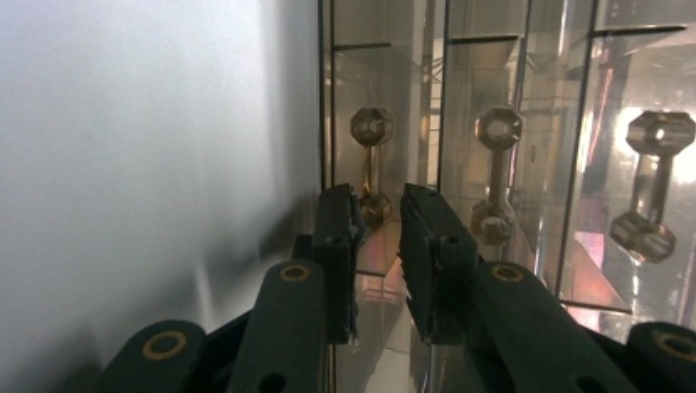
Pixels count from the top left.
From the camera, how far is the surface at <232, 110> in inches?
Answer: 3.1
ok so the surface at <222, 230> and the surface at <61, 115>, which one is further away from the camera in this shot
Answer: surface at <222, 230>
Please determine how far apart the surface at <158, 99> and the surface at <244, 71> are. (in inches)
Answer: 1.0
